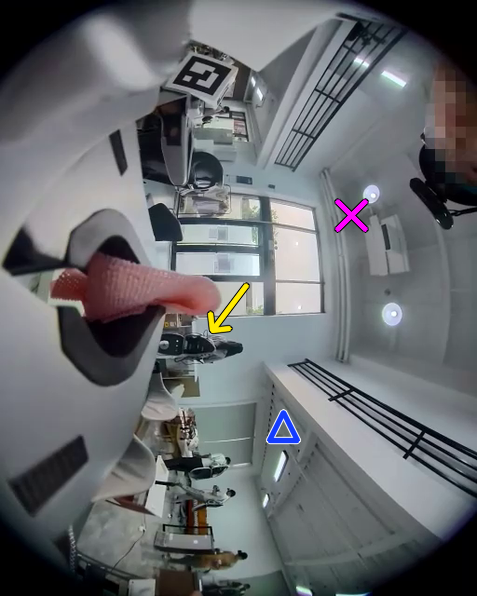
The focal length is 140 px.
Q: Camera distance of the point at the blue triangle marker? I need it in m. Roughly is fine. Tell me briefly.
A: Maybe 2.6 m.
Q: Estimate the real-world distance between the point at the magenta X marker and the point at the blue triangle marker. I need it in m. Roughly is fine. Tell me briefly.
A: Close to 6.2 m.
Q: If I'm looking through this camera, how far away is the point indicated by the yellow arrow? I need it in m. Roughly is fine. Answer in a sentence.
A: I'd estimate 3.3 m.
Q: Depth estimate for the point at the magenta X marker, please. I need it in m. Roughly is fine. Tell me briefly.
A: 3.3 m.
